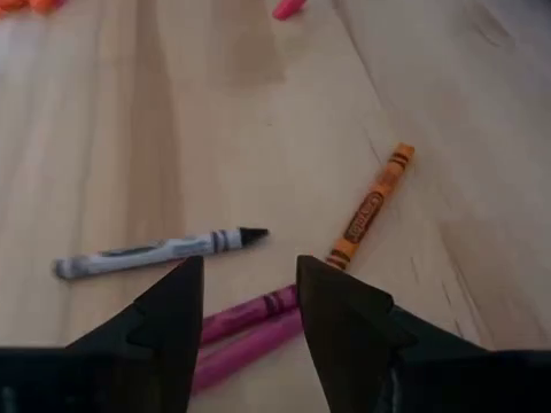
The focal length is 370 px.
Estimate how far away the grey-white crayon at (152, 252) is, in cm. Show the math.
True size ≈ 9.6 cm
Edge pixels: (54, 271), (268, 232)
Size in pixels = √((268 − 54)² + (271 − 232)²) = 218 px
Depth = focal length × true size ÷ size in pixels = 370 × 9.6 ÷ 218 = 16.3 cm
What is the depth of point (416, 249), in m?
0.157
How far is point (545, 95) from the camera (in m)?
0.198
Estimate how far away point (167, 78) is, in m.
0.232
